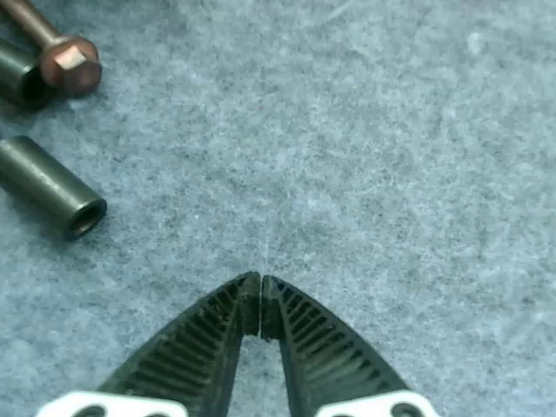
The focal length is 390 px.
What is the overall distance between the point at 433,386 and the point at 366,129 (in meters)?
0.09

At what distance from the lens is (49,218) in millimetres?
122

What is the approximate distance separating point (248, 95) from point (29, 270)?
9.6 centimetres

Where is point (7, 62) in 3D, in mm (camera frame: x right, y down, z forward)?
(-90, -47, 124)

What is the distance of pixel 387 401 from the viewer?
0.07 m

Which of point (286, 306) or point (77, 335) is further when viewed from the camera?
point (77, 335)

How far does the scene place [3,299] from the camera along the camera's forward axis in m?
0.13

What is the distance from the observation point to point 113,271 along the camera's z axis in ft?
0.44

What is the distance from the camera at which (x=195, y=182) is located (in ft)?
0.46

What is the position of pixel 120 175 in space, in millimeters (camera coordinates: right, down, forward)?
(-59, -12, 137)

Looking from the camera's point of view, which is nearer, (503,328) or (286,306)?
(286,306)

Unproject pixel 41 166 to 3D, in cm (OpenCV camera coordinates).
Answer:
(-7.7, -1.3, 12.3)

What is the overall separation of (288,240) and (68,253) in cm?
7.5

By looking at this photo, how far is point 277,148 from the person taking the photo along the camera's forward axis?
0.467ft

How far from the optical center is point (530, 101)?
0.15m

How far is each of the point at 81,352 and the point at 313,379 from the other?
0.285ft

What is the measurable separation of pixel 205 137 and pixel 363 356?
0.09 metres

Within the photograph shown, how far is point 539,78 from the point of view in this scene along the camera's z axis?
0.501 feet

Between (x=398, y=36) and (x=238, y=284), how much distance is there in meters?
0.11

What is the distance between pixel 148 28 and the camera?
0.15 meters

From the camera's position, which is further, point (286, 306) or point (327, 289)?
point (327, 289)
